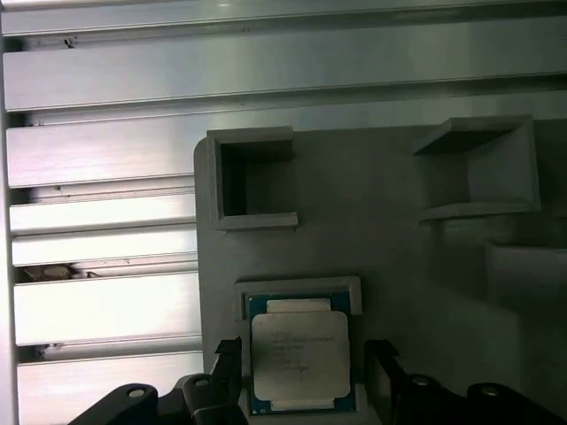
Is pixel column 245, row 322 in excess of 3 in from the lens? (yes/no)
yes
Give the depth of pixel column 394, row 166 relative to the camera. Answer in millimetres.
approximately 172 mm
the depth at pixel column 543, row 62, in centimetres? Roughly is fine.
approximately 18 cm
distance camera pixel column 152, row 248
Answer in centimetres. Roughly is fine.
approximately 18 cm
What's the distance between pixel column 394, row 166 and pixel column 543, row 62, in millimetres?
approximately 99 mm
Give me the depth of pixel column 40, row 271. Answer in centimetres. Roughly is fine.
approximately 18 cm
